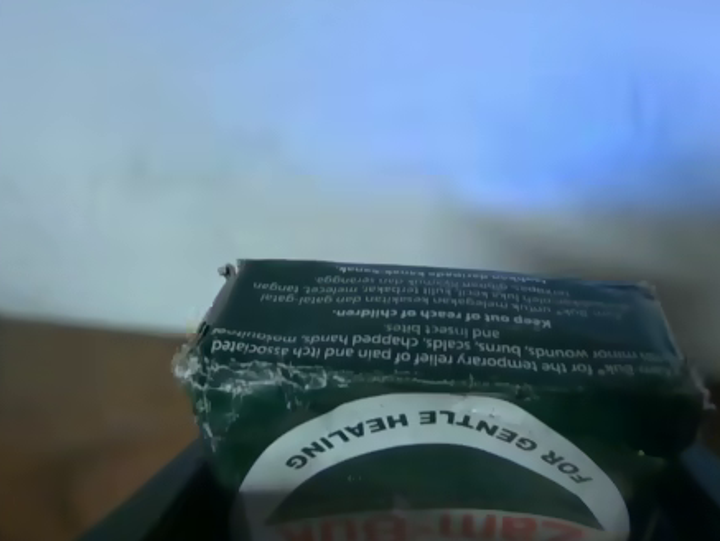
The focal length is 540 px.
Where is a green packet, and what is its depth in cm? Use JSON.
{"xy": [450, 411], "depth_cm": 6.3}
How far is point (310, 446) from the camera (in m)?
0.066
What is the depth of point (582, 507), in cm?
6.9
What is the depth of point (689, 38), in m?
0.144
